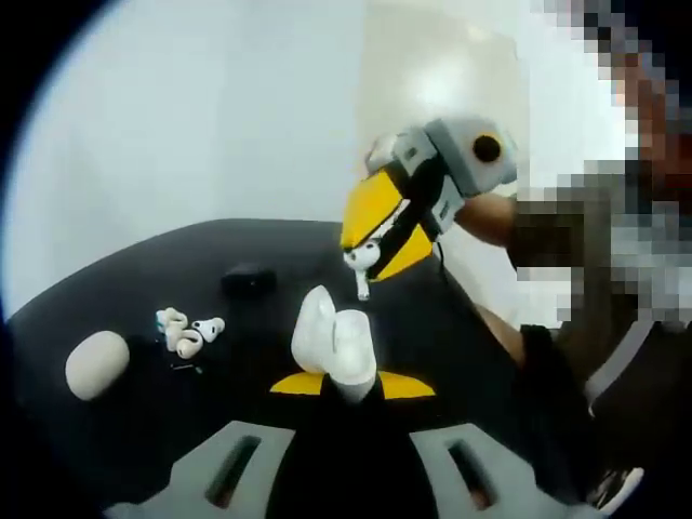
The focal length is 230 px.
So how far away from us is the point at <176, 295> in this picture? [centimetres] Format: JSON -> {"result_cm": 18.6}
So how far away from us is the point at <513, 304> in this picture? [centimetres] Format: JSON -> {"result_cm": 75.1}
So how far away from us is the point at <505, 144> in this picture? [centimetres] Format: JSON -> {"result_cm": 13.0}
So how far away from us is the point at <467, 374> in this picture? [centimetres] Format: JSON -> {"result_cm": 12.1}
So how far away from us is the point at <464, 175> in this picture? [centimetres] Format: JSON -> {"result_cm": 17.0}
